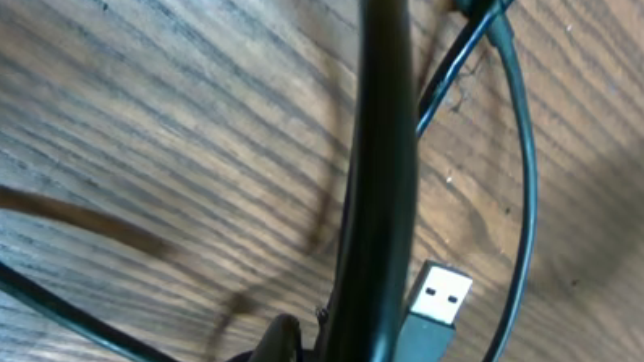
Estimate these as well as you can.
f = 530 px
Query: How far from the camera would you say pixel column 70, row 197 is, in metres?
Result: Roughly 0.107 metres.
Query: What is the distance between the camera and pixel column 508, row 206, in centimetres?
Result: 18.9 centimetres from the camera.
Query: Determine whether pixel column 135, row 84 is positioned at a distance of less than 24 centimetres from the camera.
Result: yep
